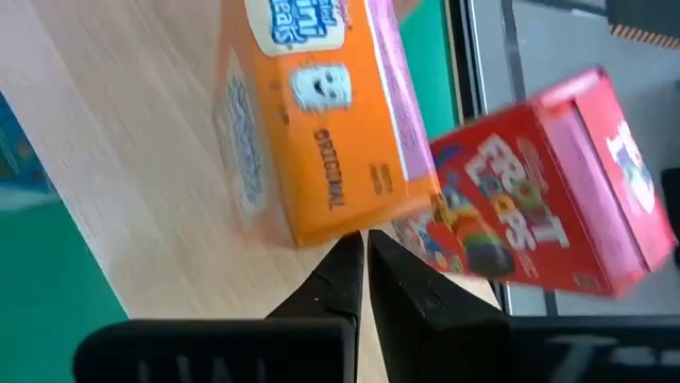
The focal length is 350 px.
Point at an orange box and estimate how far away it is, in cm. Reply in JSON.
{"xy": [322, 131], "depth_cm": 8.5}
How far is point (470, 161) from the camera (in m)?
0.134
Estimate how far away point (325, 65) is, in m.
0.087
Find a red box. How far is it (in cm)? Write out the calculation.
Position in the image: (548, 219)
Edge pixels: (486, 117), (563, 288)
Size in the image = sqrt((563 - 486)^2 + (288 - 117)^2) = 188 px
Physical size: about 6.7 cm
Depth = focal length * physical size / size in the image = 350 * 6.7 / 188 = 12.5 cm
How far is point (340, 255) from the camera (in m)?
0.085
